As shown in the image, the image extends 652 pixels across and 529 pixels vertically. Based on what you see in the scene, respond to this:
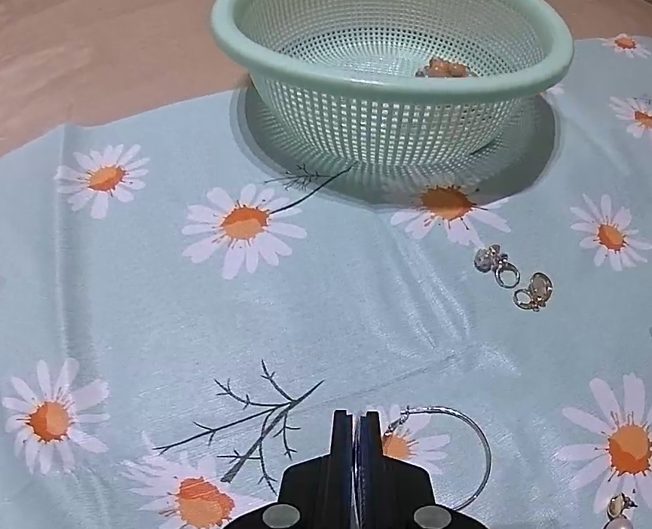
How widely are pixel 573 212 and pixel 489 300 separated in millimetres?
87

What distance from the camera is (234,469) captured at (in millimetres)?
159

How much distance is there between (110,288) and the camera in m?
0.21

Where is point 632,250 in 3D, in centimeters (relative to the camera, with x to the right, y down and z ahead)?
(17.3, -1.2, 22.3)

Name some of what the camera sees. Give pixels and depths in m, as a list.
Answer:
- green basket [231, 38]: 0.209 m
- cloth [353, 309]: 0.202 m
- pearl earring [618, 524]: 0.134 m

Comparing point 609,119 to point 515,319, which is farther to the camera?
point 609,119

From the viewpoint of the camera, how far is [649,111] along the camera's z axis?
0.29 m

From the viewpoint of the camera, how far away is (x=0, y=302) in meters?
0.20

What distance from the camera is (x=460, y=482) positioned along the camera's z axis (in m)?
0.15

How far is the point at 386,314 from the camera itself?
0.20 metres

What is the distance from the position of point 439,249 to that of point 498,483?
11.3cm

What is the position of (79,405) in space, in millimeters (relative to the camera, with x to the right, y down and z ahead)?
(-106, 57, 171)

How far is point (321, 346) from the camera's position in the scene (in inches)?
7.53

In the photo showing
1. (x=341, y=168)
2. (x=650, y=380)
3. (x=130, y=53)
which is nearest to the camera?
(x=650, y=380)

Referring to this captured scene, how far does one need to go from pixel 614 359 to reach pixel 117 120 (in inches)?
12.87

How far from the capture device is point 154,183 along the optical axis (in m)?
0.25

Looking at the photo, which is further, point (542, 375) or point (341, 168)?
point (341, 168)

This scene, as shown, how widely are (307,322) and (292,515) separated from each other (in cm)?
12.4
